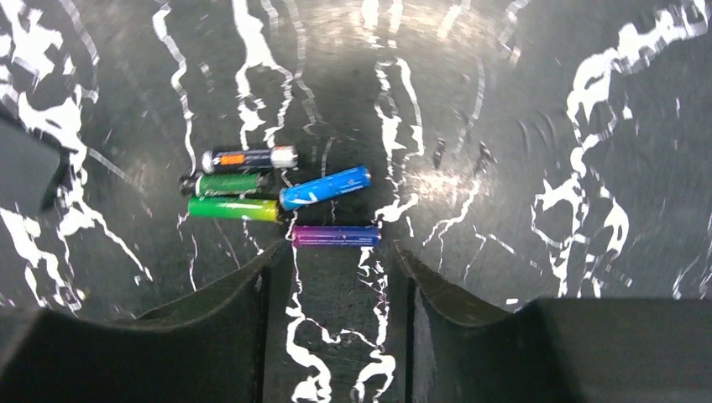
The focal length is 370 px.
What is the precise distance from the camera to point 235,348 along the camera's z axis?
8.1 cm

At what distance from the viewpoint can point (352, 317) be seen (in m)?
0.21

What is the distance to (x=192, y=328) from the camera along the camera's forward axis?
60 mm

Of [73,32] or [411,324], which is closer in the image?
[411,324]

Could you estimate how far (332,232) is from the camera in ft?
0.59

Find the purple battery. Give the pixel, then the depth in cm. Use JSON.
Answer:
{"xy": [336, 236], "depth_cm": 18.0}

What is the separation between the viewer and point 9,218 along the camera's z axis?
0.612 ft

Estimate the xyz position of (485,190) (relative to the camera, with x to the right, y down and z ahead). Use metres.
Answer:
(0.064, -0.007, 0.180)

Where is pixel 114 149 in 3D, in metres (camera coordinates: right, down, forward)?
(-0.117, -0.027, 0.174)

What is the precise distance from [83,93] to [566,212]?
0.783 feet

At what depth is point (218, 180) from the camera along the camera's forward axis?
17.1 cm

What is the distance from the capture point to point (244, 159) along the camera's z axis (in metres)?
0.17

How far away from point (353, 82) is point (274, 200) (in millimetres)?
66

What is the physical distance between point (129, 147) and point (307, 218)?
0.09m

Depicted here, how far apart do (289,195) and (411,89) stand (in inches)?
2.91

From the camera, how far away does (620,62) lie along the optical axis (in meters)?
0.16

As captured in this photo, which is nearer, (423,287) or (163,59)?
(423,287)

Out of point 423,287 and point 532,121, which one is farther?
point 532,121
